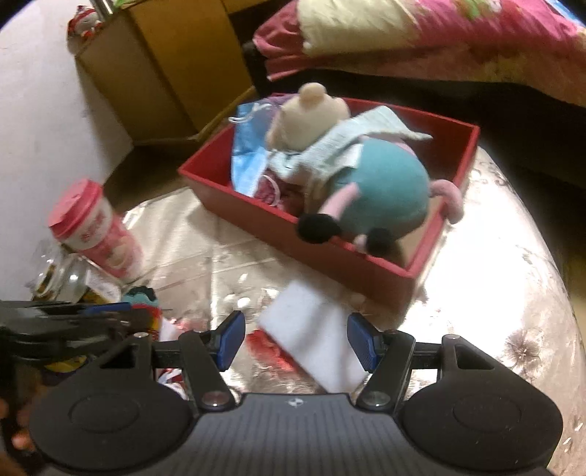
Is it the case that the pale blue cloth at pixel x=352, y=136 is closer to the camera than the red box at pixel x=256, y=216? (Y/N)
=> Y
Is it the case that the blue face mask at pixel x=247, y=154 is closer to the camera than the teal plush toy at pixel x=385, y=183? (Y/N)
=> N
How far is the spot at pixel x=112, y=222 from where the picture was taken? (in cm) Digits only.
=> 25.9
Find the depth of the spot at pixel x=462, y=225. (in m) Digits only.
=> 0.229
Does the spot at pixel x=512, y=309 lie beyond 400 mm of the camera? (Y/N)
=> N
